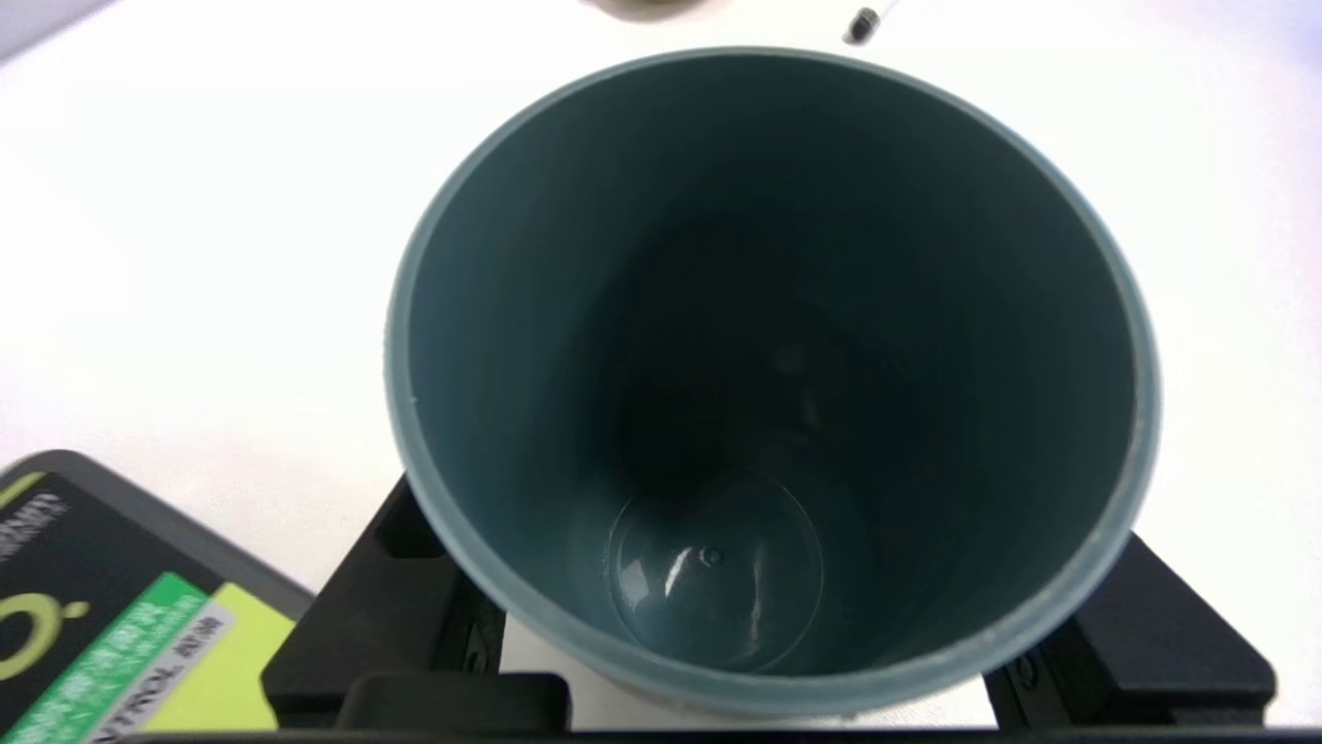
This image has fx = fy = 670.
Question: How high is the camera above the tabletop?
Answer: 6.5 inches

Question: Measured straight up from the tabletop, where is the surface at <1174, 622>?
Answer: 3.2 inches

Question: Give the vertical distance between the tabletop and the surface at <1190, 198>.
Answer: 0.0 inches

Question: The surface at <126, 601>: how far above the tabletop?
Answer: 1.6 inches

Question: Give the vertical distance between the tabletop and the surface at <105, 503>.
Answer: 1.5 inches

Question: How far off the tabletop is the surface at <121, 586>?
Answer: 1.5 inches

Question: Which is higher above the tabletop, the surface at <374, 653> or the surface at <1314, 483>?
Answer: the surface at <374, 653>

